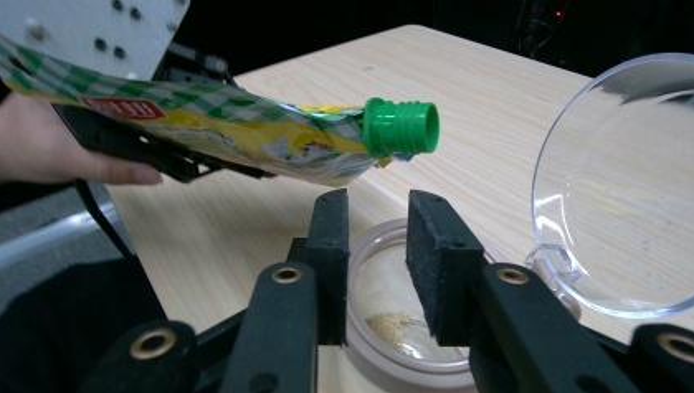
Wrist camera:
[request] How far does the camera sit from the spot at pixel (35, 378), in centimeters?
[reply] 29 centimeters
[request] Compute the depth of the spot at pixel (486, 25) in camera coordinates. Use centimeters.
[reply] 150 centimeters
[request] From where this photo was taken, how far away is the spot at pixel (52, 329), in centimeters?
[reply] 32 centimeters
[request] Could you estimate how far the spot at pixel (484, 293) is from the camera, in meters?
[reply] 0.07 meters
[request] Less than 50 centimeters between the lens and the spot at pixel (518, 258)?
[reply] yes
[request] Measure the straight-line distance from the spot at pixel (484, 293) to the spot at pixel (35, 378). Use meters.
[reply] 0.39 meters
